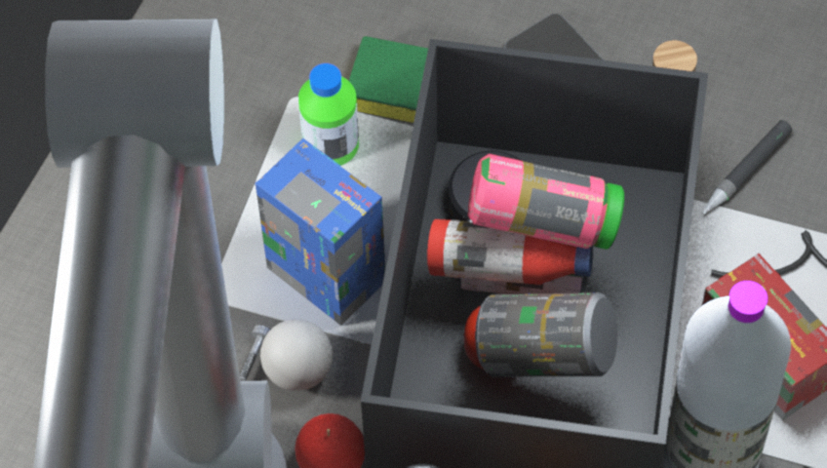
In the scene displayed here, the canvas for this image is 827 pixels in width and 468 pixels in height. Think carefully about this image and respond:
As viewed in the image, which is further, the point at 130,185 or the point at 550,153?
the point at 550,153

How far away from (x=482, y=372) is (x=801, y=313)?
301 millimetres

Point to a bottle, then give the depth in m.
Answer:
[501, 254], 2.072 m

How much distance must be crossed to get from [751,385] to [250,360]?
508 mm

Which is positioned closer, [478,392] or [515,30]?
[478,392]

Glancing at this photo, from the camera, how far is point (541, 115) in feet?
7.21

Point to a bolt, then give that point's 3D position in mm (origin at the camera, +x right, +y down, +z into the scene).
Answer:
[255, 348], at (-148, 108, 2144)

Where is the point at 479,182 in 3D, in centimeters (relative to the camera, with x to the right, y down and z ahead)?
(5.9, -4.6, 202.8)

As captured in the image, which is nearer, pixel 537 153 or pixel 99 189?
pixel 99 189

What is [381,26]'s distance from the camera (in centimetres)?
234.4

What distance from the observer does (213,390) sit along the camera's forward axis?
1.86 meters

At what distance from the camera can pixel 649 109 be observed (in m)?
2.16

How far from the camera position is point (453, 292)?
218.1 centimetres

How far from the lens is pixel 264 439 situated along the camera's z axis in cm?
196.4

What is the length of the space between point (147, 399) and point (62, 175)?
0.76m

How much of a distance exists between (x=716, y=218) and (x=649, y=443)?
37.0cm

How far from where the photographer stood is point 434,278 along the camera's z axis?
86.19 inches

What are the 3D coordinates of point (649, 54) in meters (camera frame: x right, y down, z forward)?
(0.240, -0.183, 2.323)

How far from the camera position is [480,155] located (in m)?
2.22
